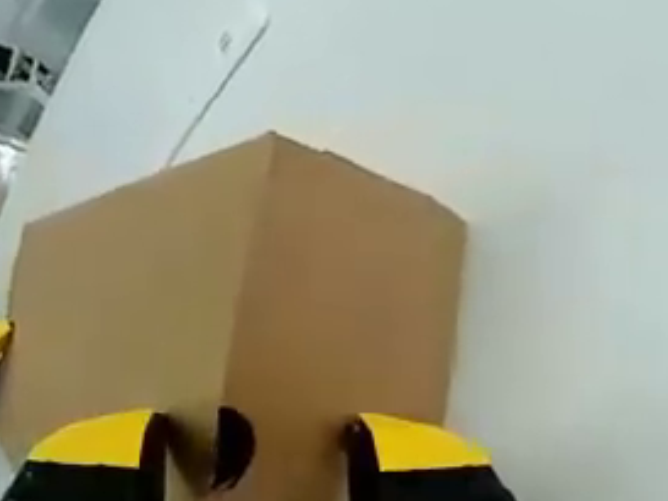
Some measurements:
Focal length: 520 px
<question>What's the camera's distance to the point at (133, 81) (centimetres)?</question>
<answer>49.7 cm</answer>
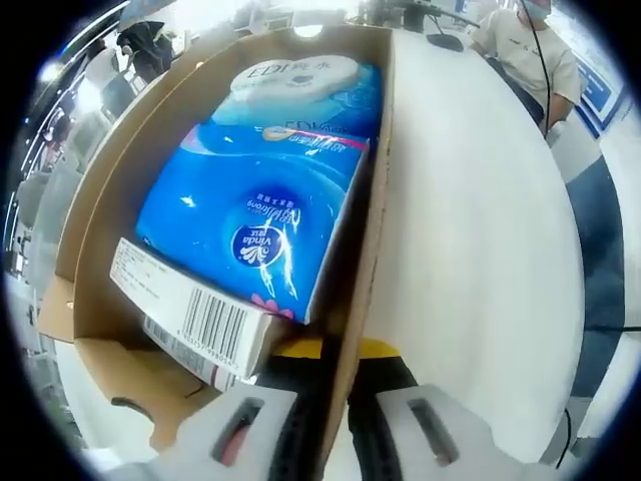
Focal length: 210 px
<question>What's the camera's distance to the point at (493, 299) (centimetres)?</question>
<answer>11.4 cm</answer>
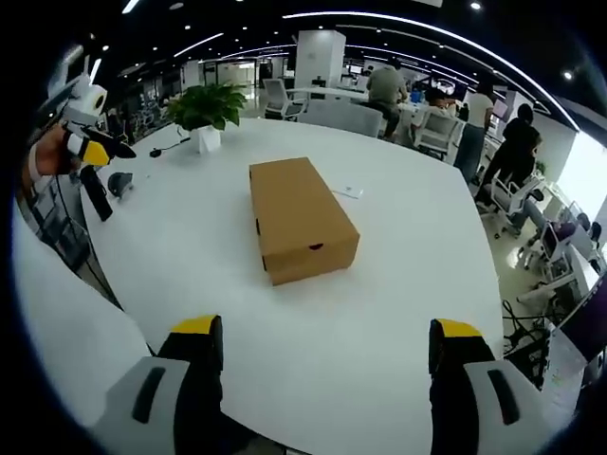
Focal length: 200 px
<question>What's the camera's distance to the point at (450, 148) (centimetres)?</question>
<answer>186.0 cm</answer>
